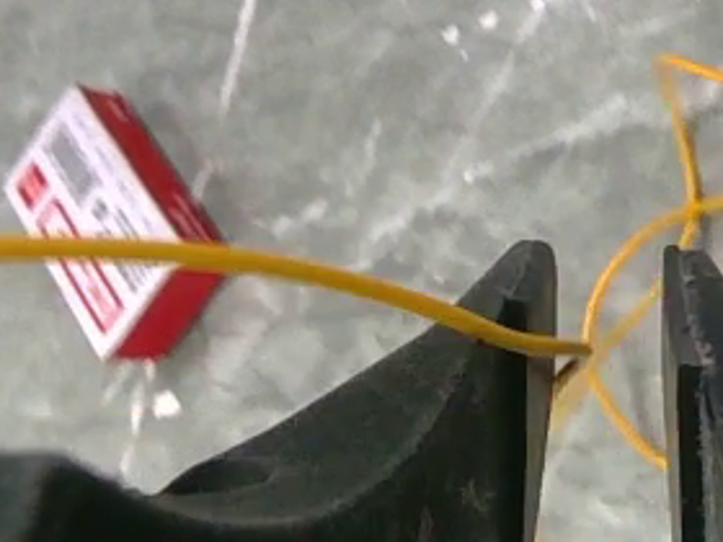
What's the depth to point <83, 32>?
Answer:
~36 cm
Point <362, 238> farther than point <610, 19> by?
Answer:
~4 cm
How far off is point <76, 125> from point <313, 166>?
Answer:
~7 cm
Which one is more in the foreground, point <313, 166> or point <45, 383>?
Answer:
point <313, 166>
Compute the depth of point <355, 256> in camera coordinates.
Answer:
~28 cm
In three-dimensional space, how far apart are point <45, 383> and point <83, 32>?
Answer:
~10 cm
Tell me the distance from the viewpoint to point <76, 125>.
Answer:
~32 cm
